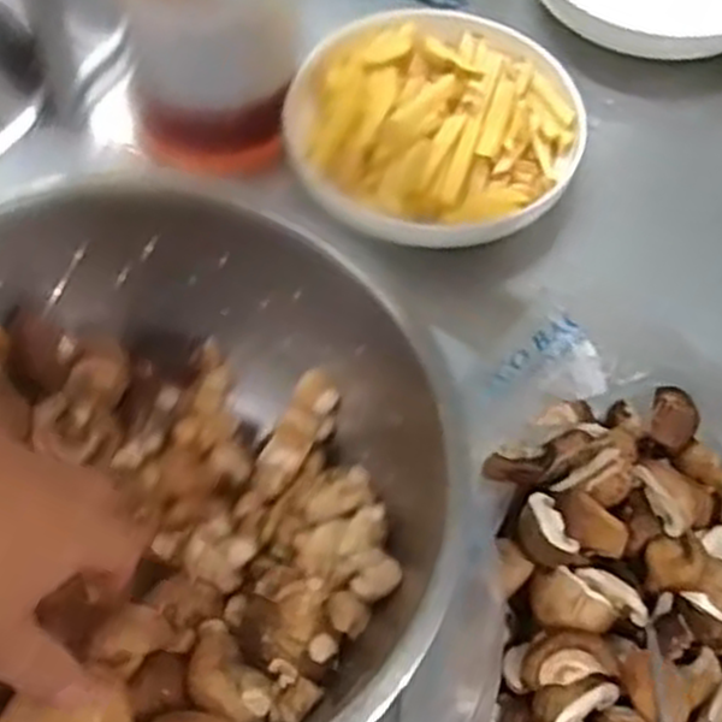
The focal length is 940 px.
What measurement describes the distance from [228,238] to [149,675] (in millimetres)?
246

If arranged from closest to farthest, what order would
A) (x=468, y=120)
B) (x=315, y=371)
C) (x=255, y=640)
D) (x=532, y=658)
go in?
(x=255, y=640), (x=532, y=658), (x=315, y=371), (x=468, y=120)

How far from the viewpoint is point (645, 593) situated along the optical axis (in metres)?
0.53

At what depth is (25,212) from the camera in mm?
503

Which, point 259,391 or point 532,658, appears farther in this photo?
point 259,391

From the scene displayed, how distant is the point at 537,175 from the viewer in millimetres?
734

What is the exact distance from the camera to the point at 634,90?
89.6cm

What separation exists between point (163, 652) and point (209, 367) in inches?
7.64

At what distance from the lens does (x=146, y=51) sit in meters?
0.71

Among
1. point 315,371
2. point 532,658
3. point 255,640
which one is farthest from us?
point 315,371

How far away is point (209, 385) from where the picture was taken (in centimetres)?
57.4

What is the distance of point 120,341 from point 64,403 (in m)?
0.06

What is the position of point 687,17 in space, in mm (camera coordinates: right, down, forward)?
(281, -295, 848)

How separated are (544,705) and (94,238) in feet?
1.16

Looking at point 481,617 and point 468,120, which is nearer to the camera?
point 481,617

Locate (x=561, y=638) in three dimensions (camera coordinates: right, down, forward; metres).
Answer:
(0.103, 0.144, 0.483)

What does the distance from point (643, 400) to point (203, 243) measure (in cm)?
28.6

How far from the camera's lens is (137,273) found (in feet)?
1.80

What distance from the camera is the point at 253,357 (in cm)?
56.7

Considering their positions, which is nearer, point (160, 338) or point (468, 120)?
point (160, 338)

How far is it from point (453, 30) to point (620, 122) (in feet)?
0.70

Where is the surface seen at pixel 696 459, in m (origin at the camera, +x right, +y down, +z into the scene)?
(0.206, 0.061, 0.588)

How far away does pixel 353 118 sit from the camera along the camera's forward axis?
2.396ft
